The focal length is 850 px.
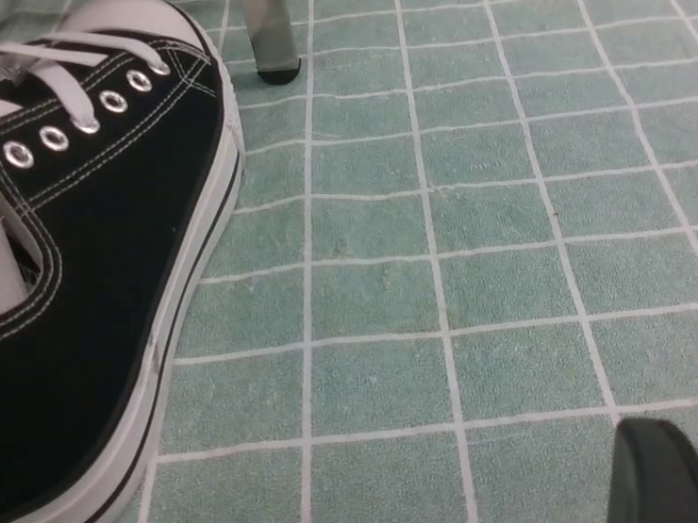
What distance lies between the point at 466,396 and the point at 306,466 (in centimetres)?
5.5

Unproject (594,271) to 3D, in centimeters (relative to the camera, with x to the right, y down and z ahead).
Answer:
(8.9, 0.4, 30.5)

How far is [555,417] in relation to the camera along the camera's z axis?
0.261m

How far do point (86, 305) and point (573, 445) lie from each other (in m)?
0.151

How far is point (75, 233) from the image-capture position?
0.905 ft

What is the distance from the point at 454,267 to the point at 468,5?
0.675 feet

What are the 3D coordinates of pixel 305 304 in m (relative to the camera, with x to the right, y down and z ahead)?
(-0.016, 0.016, 0.311)

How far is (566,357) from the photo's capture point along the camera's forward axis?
27.8 centimetres

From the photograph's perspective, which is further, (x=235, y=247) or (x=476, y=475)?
(x=235, y=247)

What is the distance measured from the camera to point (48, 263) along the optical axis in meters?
0.258

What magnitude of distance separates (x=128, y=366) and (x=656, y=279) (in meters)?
0.181

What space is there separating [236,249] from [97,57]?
89 mm

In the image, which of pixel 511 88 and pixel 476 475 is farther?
pixel 511 88

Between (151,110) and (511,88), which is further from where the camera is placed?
(511,88)

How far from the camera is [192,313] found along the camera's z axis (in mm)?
316

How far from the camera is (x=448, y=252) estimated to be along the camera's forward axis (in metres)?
0.323

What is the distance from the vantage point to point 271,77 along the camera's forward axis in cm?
42.6

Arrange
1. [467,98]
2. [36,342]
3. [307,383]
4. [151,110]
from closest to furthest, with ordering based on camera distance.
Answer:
1. [36,342]
2. [307,383]
3. [151,110]
4. [467,98]

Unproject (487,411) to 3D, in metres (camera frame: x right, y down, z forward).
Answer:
(0.043, 0.047, 0.266)

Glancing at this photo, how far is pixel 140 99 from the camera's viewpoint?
0.333m

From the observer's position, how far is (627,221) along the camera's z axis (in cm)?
32.3

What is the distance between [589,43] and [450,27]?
73 mm

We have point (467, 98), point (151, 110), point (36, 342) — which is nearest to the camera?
point (36, 342)
